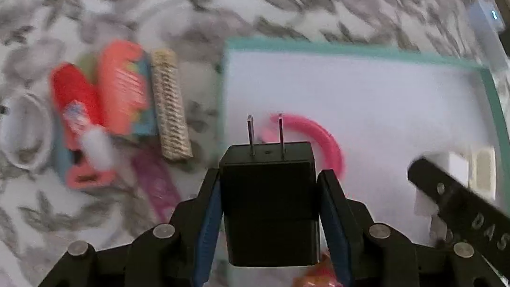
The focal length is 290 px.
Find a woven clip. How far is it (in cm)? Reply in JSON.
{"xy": [172, 105], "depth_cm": 18.5}
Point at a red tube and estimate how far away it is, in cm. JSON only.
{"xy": [73, 99], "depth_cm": 14.9}
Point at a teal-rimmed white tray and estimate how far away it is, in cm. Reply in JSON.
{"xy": [470, 111], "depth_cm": 26.6}
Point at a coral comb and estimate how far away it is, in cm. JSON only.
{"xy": [126, 90], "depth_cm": 17.3}
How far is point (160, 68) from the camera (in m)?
0.193
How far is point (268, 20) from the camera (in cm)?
24.9
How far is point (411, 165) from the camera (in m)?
0.173
